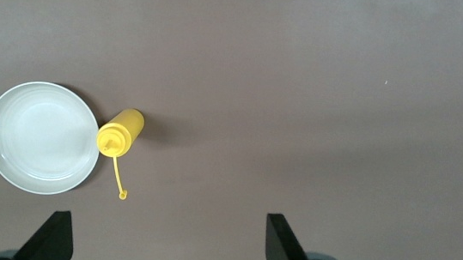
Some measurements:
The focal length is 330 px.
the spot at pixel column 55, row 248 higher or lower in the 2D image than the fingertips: lower
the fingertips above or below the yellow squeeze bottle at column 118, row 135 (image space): below
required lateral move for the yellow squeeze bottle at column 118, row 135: left
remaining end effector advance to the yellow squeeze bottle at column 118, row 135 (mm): 271
